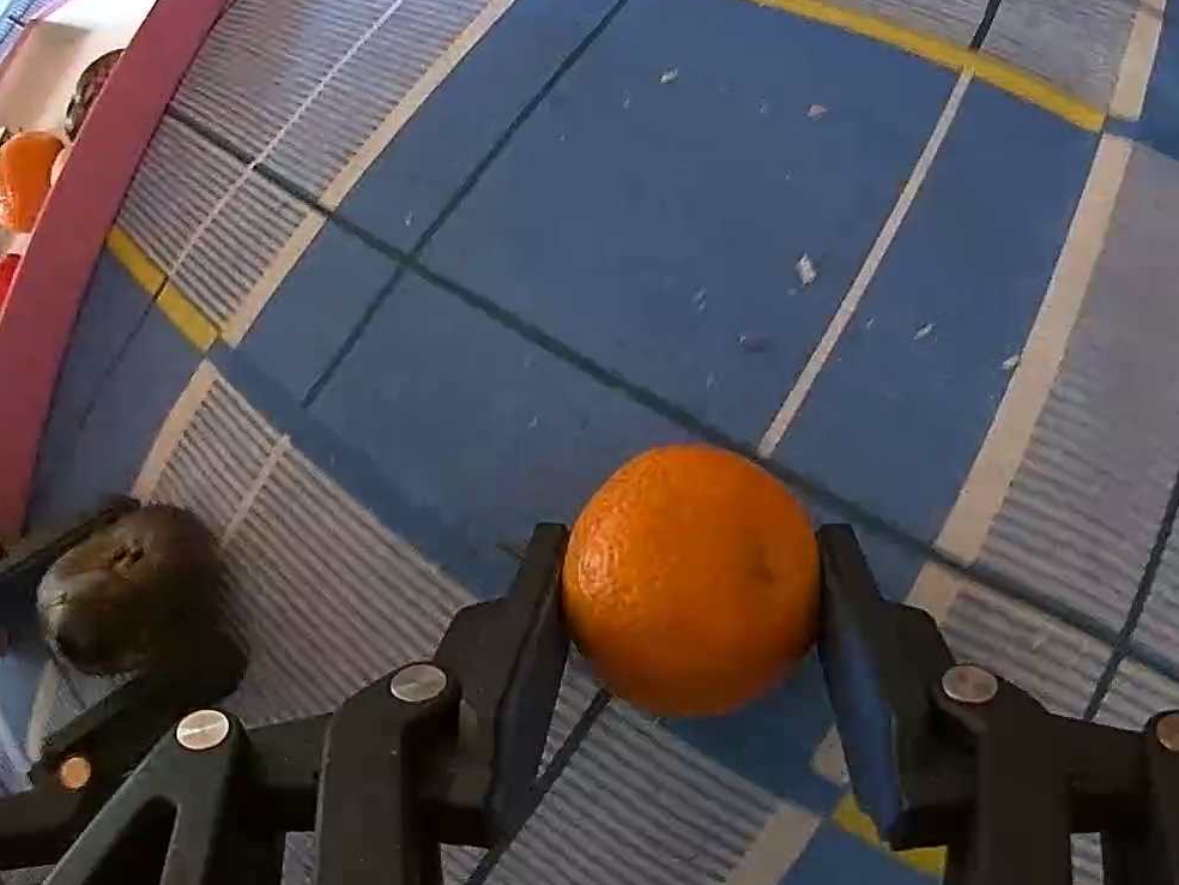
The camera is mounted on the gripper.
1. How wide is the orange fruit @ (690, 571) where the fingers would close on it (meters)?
approximately 0.037 m
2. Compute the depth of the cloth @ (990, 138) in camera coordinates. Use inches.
approximately 6.1 in
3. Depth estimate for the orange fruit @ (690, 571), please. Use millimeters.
approximately 96 mm
